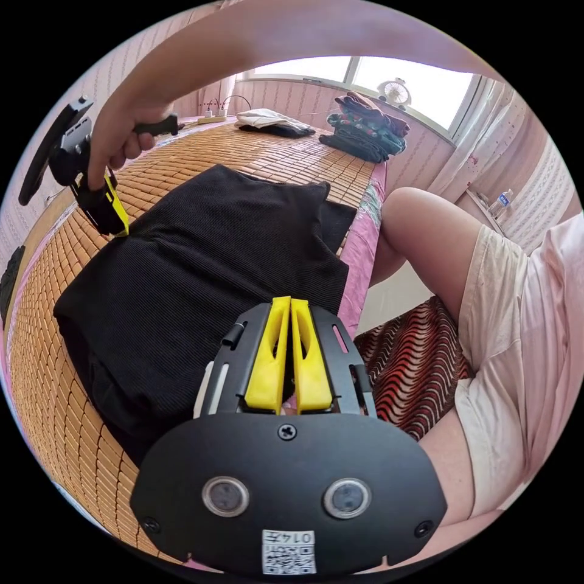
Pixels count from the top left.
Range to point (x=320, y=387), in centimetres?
Approximately 6.6 cm.
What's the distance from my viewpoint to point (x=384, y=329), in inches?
Roughly 16.7 in.
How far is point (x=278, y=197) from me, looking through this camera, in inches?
It's about 10.0 in away.
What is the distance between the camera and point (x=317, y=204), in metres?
Looks like 0.254 m.
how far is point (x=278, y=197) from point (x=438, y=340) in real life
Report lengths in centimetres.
Around 36.2 cm, point to point.
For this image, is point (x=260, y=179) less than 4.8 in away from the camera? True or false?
false
